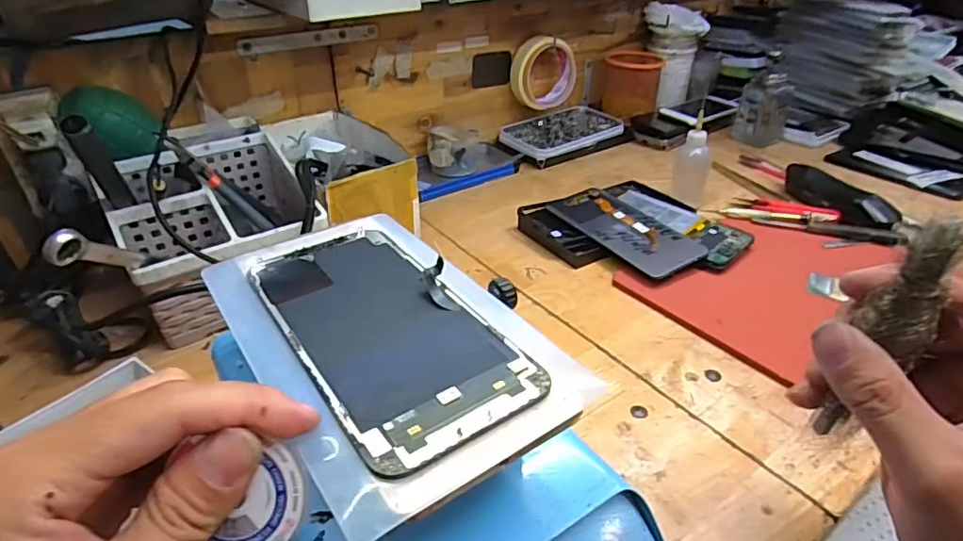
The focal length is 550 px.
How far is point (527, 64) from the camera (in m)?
0.754
